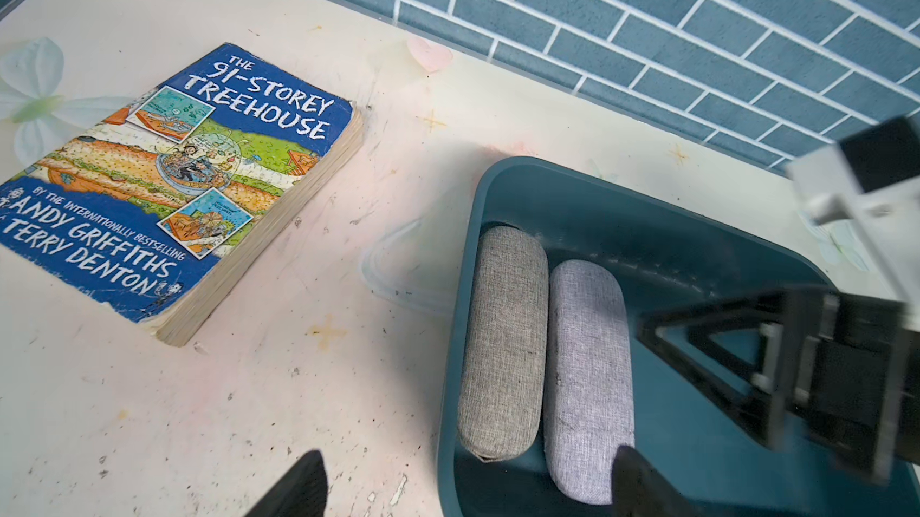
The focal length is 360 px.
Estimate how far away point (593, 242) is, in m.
0.340
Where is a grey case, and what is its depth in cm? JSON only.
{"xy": [504, 364], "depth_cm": 23.8}
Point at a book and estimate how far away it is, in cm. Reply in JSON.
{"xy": [146, 213], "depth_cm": 22.3}
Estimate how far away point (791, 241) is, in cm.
46.0
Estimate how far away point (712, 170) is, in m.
0.471
